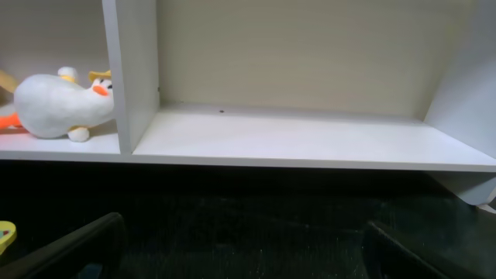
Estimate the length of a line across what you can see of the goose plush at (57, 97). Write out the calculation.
Physical size ≈ 8.7 cm
Edge pixels: (54, 137), (60, 68)
Size in the image = √((60 - 54)² + (137 - 68)²) = 69 px
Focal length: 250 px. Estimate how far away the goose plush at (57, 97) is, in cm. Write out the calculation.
Depth = focal length · physical size / size in the image = 250 · 8.7 / 69 = 31.5 cm
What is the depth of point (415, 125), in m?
0.495
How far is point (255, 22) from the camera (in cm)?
43.0
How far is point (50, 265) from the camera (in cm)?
6.2
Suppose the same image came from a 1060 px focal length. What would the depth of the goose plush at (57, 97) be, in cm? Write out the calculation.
Depth = focal length · physical size / size in the image = 1060 · 8.7 / 69 = 133.7 cm
